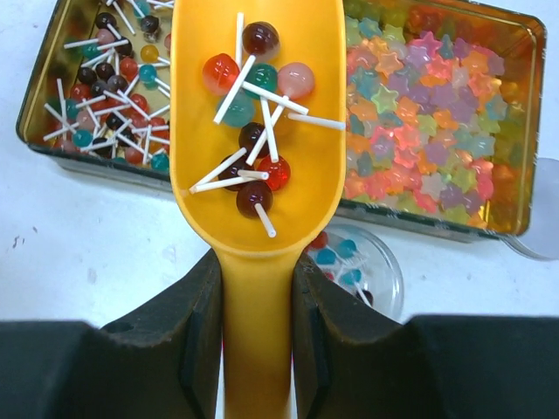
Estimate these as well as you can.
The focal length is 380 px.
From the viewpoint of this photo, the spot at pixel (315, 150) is 14 centimetres away.
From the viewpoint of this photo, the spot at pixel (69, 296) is 27 centimetres away.
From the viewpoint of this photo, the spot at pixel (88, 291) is 27 centimetres away.
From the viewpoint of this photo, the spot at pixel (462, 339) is 3 centimetres away.
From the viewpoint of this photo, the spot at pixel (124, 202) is 29 centimetres away.
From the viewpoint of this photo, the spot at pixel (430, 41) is 32 centimetres away.
